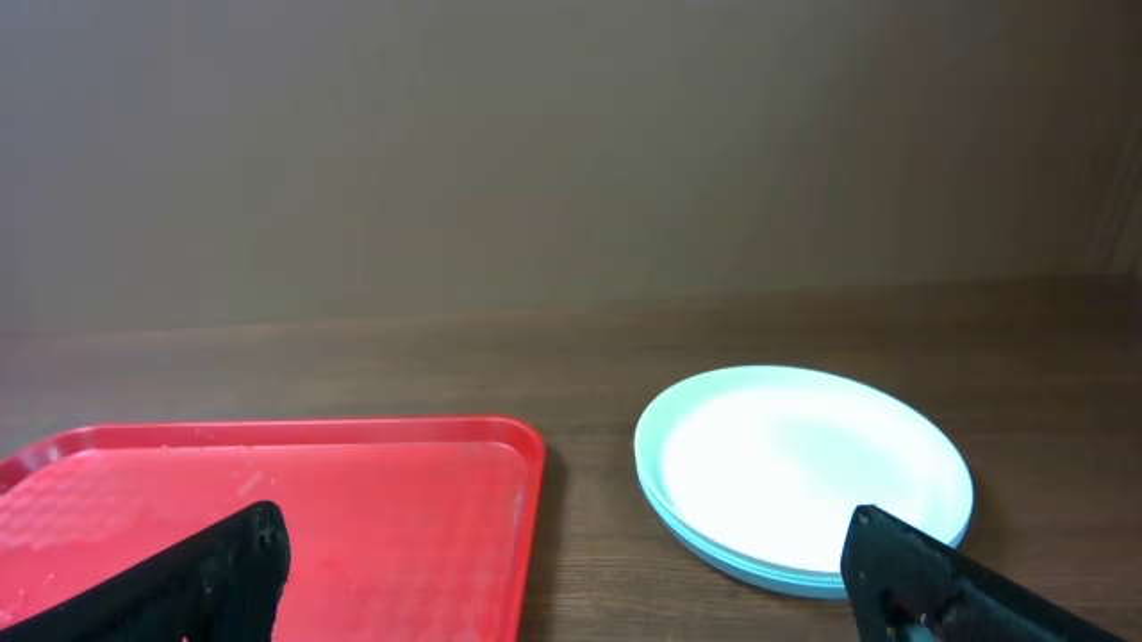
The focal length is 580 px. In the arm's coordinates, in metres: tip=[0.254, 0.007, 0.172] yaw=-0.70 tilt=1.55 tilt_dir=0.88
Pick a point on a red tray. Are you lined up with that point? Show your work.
Red tray: at (405, 493)
Going straight down, the gripper lands: below the image
Error right in the image: about -0.122 m
Error up in the image: about 0.220 m
Image right, in the arm's axes = (cos(yaw), sin(yaw)) = (cos(-0.70), sin(-0.70)) = (0.765, -0.644)
Image up, in the arm's axes = (-sin(yaw), cos(yaw)) = (0.644, 0.765)
Move = error right * image right + error up * image up = -0.122 * (0.765, -0.644) + 0.220 * (0.644, 0.765) = (0.048, 0.247) m
New position = tip + move = (0.254, 0.007) + (0.048, 0.247) = (0.302, 0.254) m
Length of the move = sqrt(0.048^2 + 0.247^2) = 0.252 m
Lined up (within 0.02 m)? 0.252 >= 0.02, so no
